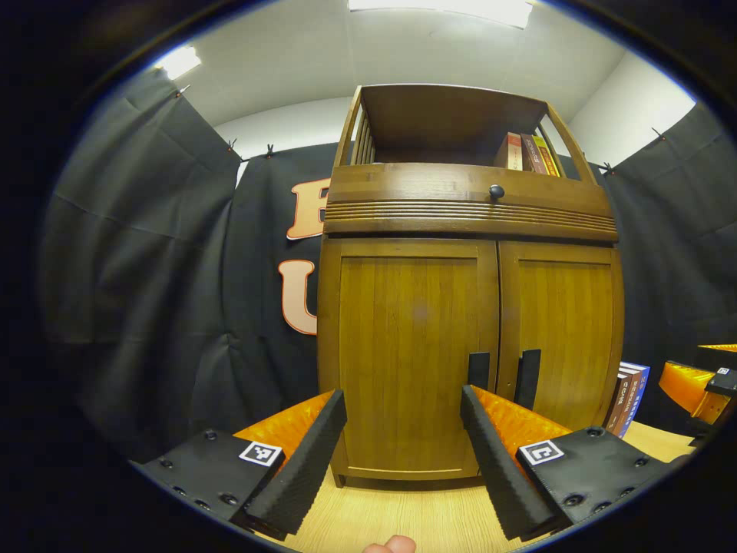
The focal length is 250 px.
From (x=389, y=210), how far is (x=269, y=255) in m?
0.760

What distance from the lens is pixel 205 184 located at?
0.820 m

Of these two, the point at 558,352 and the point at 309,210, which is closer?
the point at 558,352

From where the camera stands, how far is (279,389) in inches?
37.41

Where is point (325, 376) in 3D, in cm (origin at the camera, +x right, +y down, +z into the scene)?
(-7.0, 17.4, 34.8)

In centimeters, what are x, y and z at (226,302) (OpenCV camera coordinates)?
(-59.3, 11.6, 89.6)

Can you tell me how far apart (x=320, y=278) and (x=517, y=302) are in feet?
1.013

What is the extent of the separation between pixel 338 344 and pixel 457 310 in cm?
18.7

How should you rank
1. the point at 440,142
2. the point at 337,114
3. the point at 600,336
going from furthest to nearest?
the point at 337,114
the point at 440,142
the point at 600,336

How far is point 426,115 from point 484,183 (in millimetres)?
498

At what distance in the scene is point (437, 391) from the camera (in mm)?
326

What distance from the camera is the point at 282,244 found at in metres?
0.967

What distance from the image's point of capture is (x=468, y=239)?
35.3cm

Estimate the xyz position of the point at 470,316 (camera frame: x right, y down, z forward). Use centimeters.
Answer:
(15.1, 6.7, 33.7)

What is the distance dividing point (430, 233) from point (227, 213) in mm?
994

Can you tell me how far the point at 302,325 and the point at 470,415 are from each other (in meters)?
0.858

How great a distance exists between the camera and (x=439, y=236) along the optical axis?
366mm

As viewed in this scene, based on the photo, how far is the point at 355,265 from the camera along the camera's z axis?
0.373 metres

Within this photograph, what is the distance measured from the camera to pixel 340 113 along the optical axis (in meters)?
1.390

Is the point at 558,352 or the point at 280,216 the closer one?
the point at 558,352

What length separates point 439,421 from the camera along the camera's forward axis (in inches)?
12.50

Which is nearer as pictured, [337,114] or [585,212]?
[585,212]

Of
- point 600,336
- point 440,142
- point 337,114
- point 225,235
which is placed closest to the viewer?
point 600,336
